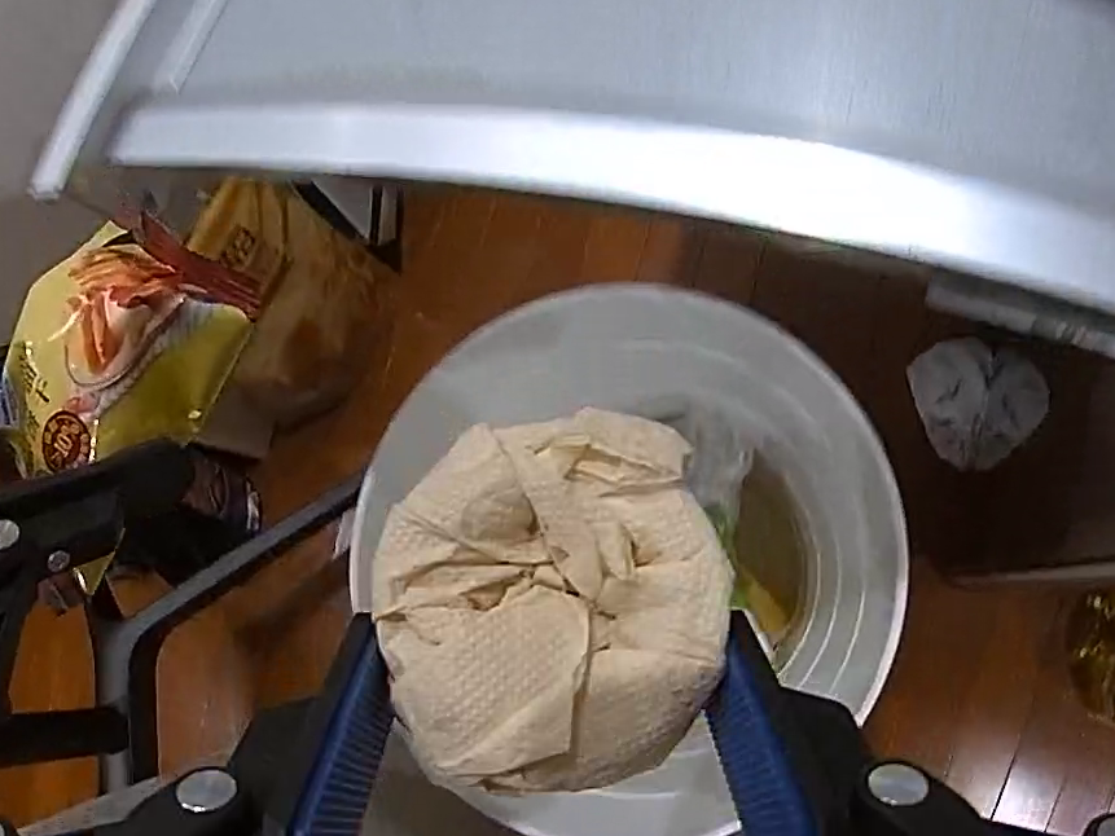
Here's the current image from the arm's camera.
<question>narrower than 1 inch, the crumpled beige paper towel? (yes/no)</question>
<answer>No</answer>
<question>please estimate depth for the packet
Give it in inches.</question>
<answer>5.9</answer>
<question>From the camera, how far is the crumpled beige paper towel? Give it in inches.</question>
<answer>4.2</answer>
